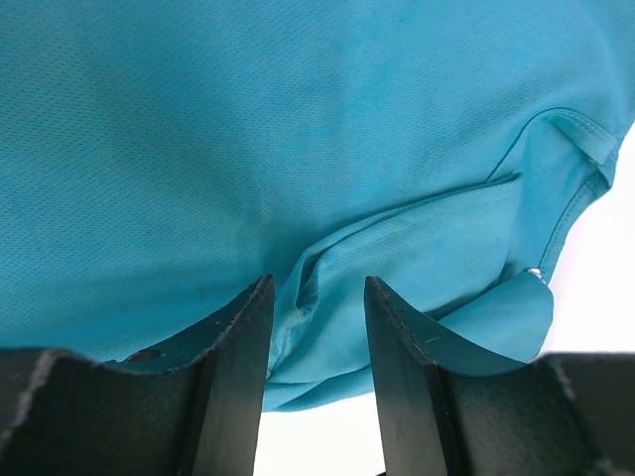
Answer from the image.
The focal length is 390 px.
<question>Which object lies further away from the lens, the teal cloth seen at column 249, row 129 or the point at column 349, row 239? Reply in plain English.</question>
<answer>The farther one is the point at column 349, row 239.</answer>
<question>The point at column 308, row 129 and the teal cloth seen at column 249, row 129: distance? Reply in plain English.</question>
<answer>It's about 24 mm.</answer>
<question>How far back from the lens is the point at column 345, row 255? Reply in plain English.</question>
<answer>Approximately 183 mm.</answer>
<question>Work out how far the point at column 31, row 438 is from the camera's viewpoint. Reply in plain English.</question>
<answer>Approximately 32 mm.</answer>
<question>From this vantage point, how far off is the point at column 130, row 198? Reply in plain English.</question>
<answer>Estimated at 146 mm.</answer>
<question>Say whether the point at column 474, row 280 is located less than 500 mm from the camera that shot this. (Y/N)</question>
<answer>Y</answer>
